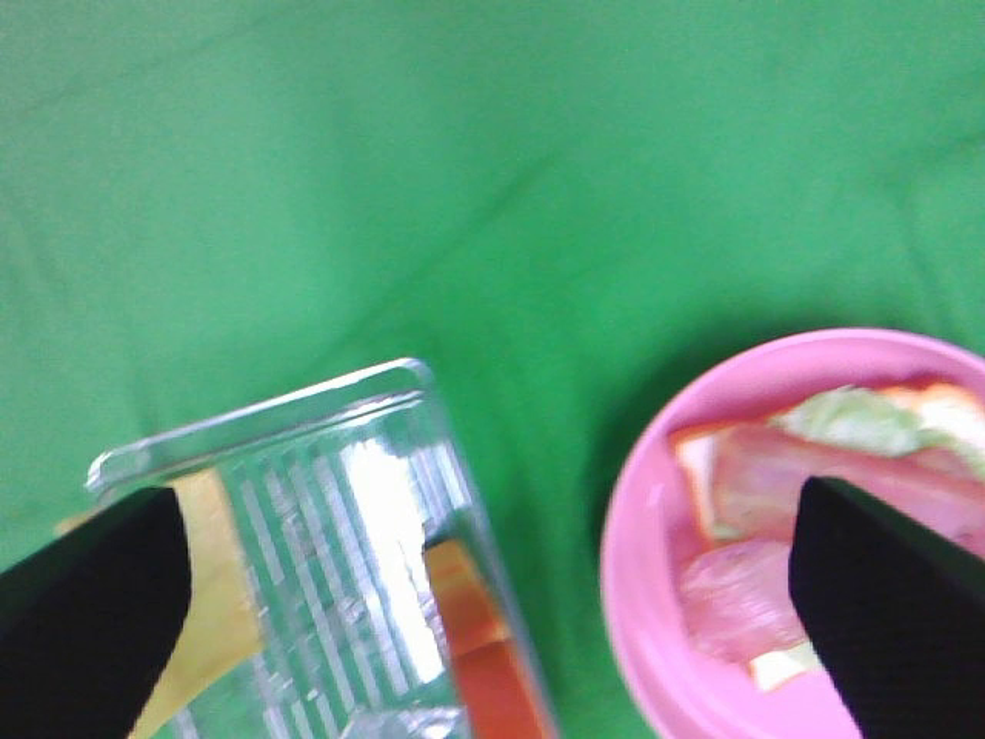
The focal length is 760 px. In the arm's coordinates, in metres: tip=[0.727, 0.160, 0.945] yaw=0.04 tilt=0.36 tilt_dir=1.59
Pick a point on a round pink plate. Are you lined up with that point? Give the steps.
Round pink plate: pixel (693, 696)
Spot straight below the gripper: (475, 403)
Error right in the picture ~ 0.093 m
Error up in the picture ~ -0.119 m
Picture right, in the arm's axes = (cos(yaw), sin(yaw)) = (cos(0.04), sin(0.04)) = (0.999, 0.040)
Picture up, in the arm's axes = (-sin(yaw), cos(yaw)) = (-0.040, 0.999)
Move = error right * picture right + error up * picture up = 0.093 * (0.999, 0.040) + (-0.119) * (-0.040, 0.999) = (0.098, -0.115) m
New position = tip + move = (0.727, 0.160) + (0.098, -0.115) = (0.825, 0.045) m
Distance to move = sqrt(0.098**2 + (-0.115)**2) = 0.151 m
Lined up (within 0.02 m)? 0.151 >= 0.02, so no
